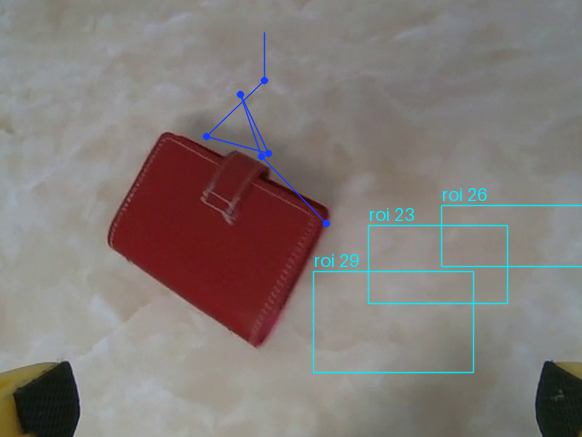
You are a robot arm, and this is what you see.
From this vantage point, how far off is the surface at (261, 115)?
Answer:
The depth is 278 mm.
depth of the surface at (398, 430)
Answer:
Its depth is about 216 mm.
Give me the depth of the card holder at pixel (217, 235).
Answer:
It's 242 mm away.
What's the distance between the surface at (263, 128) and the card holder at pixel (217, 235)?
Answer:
That's roughly 72 mm.
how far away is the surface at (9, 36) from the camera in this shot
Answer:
354 mm from the camera.
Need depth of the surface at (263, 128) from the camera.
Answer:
Its depth is about 275 mm.
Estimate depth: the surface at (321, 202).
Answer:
254 mm or so.
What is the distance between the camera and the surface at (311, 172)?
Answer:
The depth is 260 mm.
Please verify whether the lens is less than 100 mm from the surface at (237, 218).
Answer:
no
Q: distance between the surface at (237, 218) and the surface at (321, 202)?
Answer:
It comes to 46 mm.
